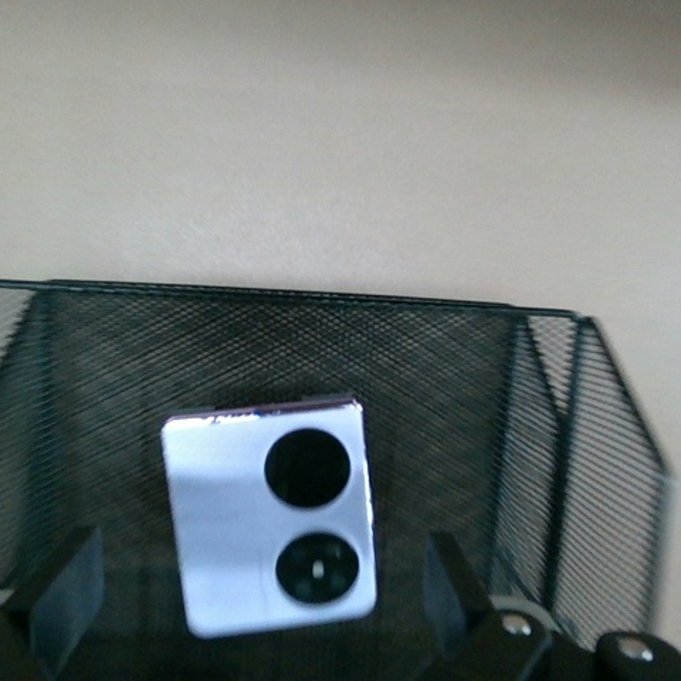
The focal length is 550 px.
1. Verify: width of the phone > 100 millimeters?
No
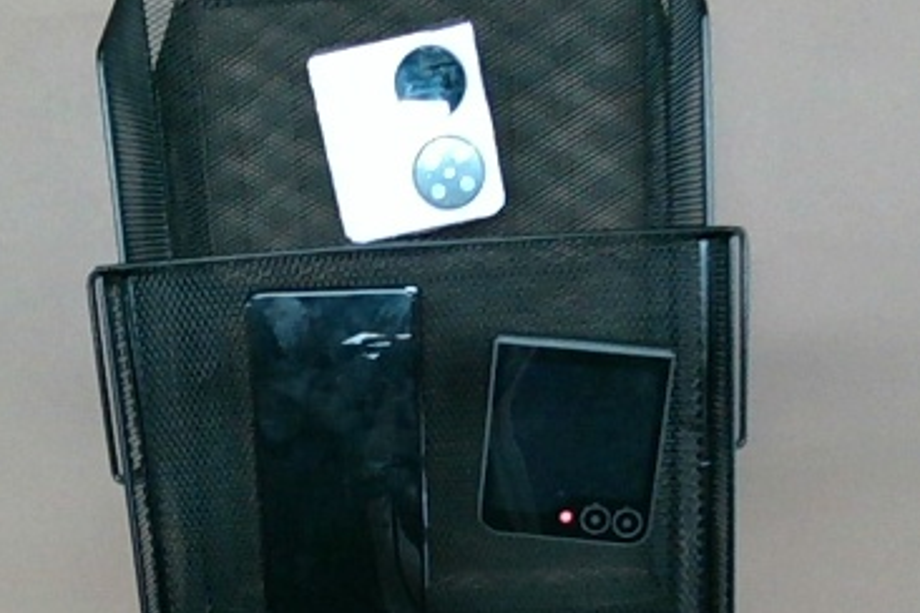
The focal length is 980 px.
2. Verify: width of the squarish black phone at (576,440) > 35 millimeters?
Yes
